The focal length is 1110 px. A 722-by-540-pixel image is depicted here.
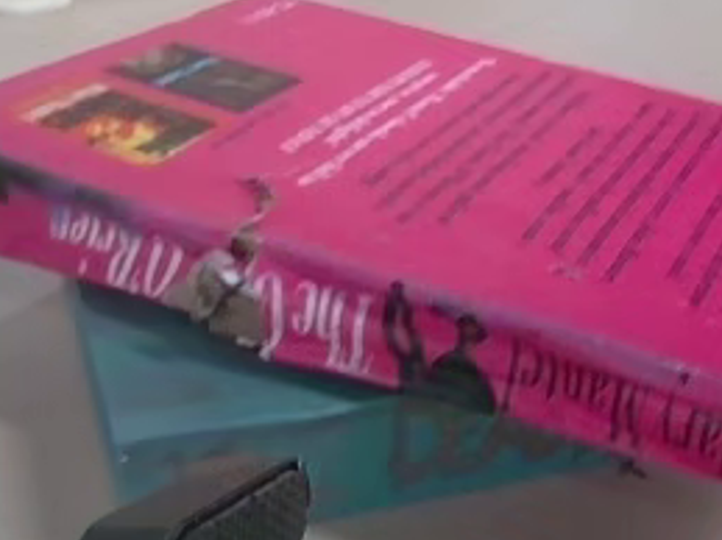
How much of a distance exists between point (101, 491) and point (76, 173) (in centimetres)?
6.9

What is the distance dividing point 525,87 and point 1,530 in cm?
18.6

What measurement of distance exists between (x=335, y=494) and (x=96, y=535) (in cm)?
16.2

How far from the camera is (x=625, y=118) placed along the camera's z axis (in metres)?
0.313

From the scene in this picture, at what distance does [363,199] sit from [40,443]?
92 mm

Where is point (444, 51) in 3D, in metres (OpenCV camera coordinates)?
(0.027, -0.067, 0.353)

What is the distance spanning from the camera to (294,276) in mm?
232

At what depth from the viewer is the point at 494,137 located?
296 mm

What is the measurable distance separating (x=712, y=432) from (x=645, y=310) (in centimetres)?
3.1

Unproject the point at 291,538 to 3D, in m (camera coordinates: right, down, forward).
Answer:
(-0.006, 0.023, 0.096)

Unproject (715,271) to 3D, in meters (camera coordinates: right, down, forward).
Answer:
(0.077, 0.000, 0.235)

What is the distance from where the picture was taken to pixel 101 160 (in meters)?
0.263

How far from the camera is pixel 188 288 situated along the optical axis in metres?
0.243

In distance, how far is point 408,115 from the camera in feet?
1.000

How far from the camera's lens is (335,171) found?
0.268 metres

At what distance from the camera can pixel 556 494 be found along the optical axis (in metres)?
0.255

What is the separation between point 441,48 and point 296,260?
14.6cm

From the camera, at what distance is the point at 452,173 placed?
27.2cm
